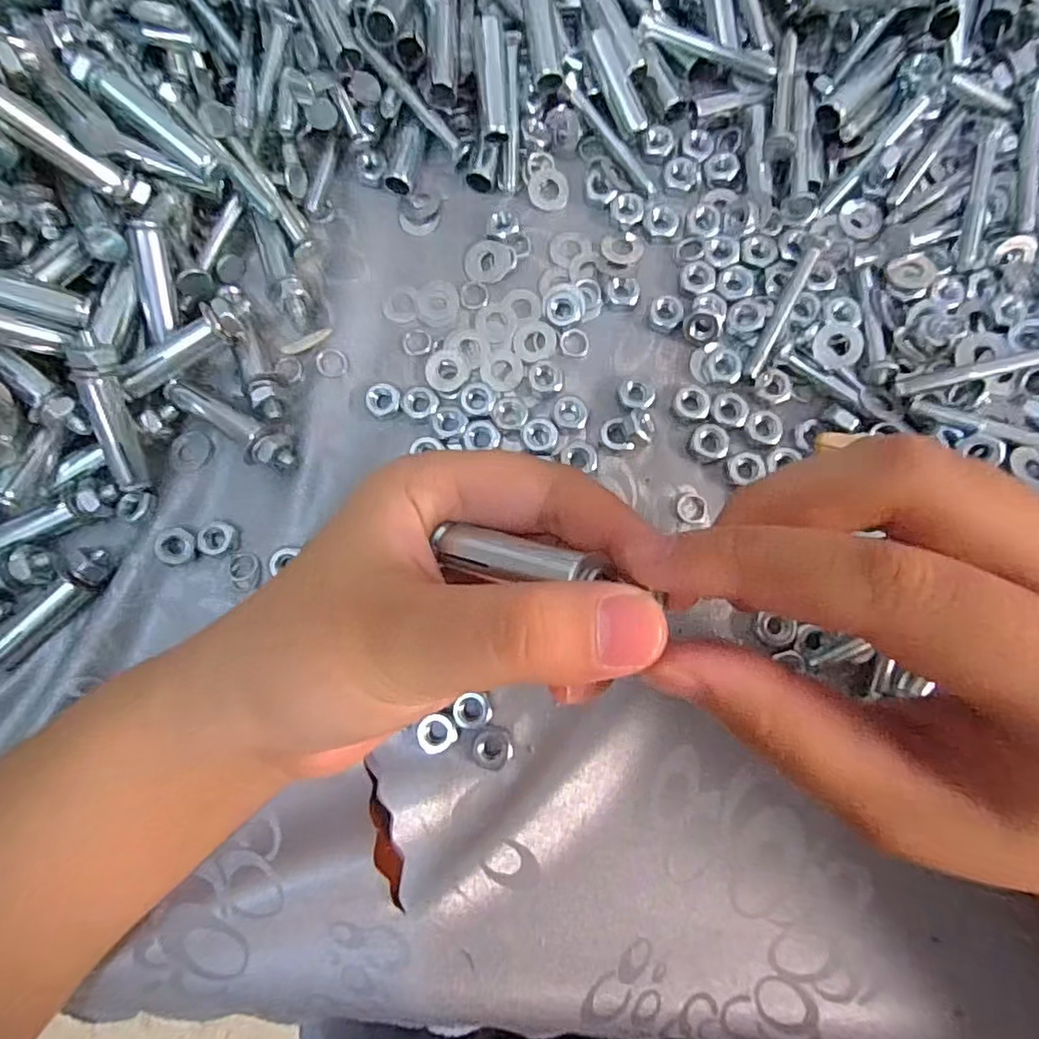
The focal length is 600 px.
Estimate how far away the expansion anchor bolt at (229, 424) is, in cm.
22.0
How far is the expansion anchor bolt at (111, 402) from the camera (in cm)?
20.7
